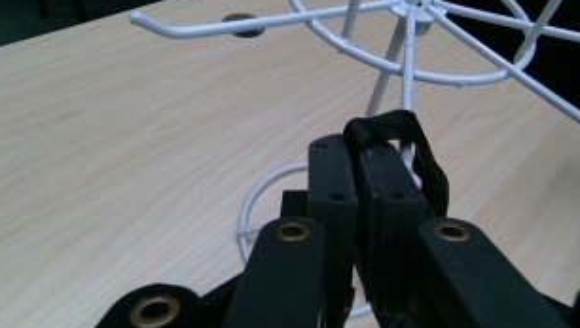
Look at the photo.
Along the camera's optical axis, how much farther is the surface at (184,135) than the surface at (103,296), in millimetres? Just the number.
96
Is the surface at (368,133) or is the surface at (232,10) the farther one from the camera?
surface at (232,10)
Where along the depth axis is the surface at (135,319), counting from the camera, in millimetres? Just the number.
62
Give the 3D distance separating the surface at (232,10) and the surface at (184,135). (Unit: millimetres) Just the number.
213
